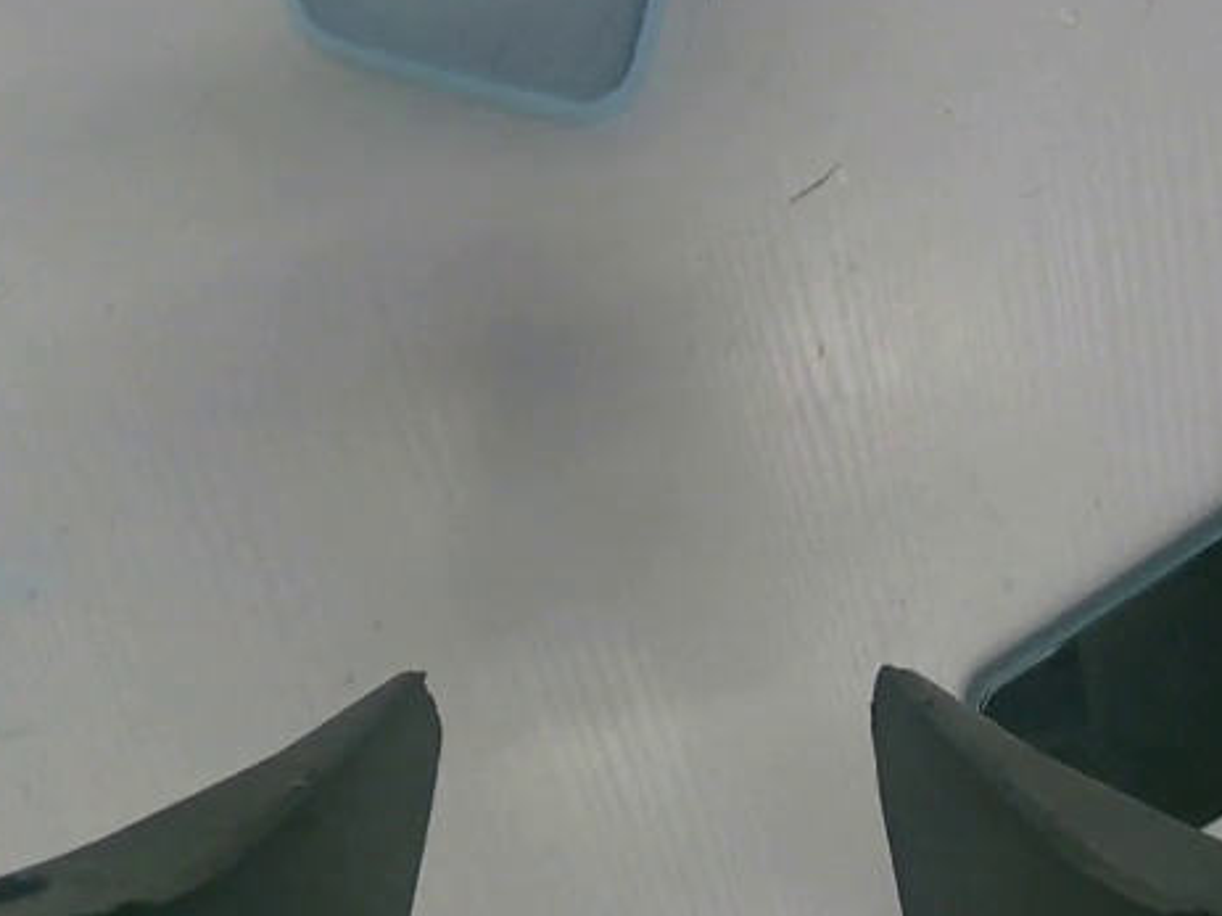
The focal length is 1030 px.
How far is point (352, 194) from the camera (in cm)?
22.9
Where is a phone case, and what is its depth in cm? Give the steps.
Location: (489, 3)
Opposite edges: (304, 22), (655, 22)
Size in the image = 655 − 304 = 351 px
Physical size ≈ 7.5 cm
Distance = focal length × physical size / size in the image = 1030 × 7.5 / 351 = 22.0 cm
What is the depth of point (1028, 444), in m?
0.251
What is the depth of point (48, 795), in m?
0.262
